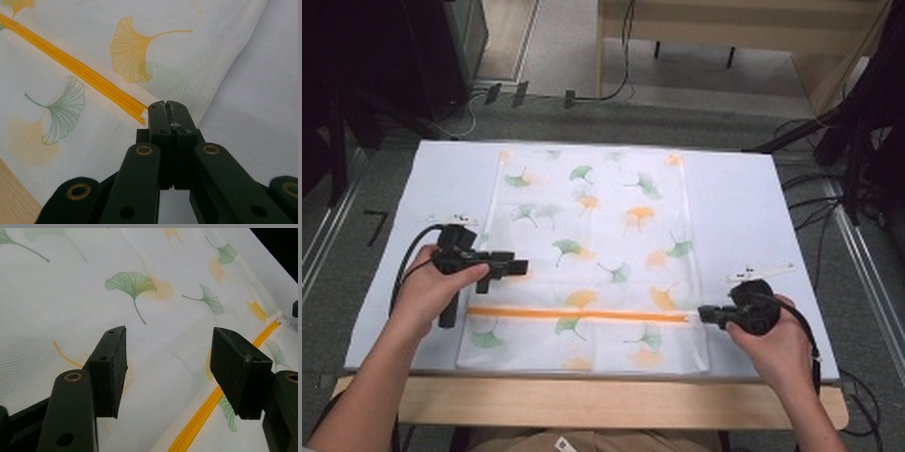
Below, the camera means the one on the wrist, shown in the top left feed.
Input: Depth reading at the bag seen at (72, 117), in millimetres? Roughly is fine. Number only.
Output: 156
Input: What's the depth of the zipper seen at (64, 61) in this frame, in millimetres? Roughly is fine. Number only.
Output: 176
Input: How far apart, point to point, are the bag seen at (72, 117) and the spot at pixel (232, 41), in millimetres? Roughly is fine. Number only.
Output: 129
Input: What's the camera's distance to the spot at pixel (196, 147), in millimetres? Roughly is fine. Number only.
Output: 74
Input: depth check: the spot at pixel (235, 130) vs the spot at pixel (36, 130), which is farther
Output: spot at pixel (36, 130)
